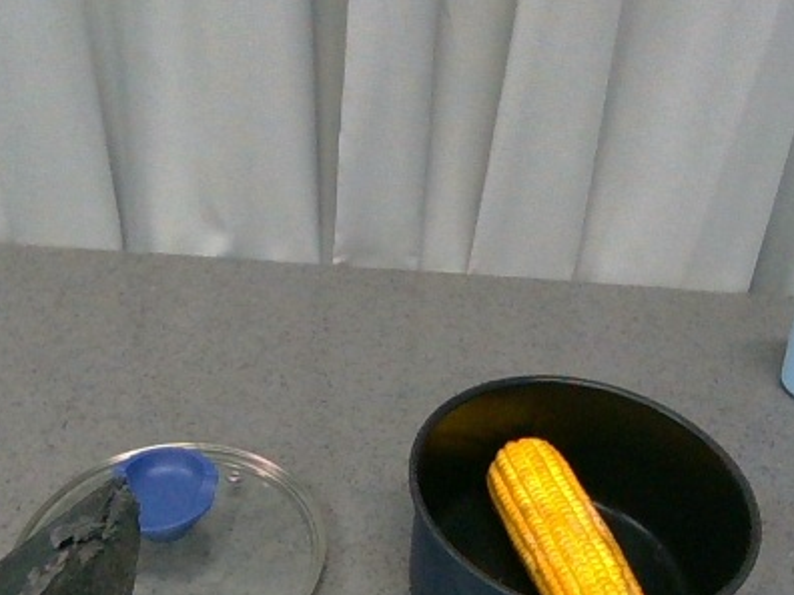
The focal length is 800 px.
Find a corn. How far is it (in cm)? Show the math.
Position in the image: (574, 557)
Opposite edges: (521, 559), (599, 518)
Apparent span = sqrt((599 - 521)^2 + (559 - 518)^2) = 88 px
True span ≈ 4.4 cm
Depth = focal length * true span / apparent span = 800 * 4.4 / 88 = 40.0 cm
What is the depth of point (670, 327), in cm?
68.4
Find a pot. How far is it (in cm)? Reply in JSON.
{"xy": [670, 493], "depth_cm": 44.4}
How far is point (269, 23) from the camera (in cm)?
61.4
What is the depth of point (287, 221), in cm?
71.2
